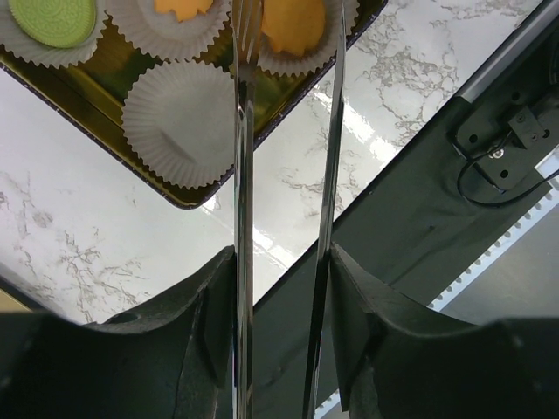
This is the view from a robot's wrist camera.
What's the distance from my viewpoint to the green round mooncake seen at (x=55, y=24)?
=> 198 millimetres
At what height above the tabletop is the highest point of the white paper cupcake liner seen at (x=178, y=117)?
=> 35 millimetres
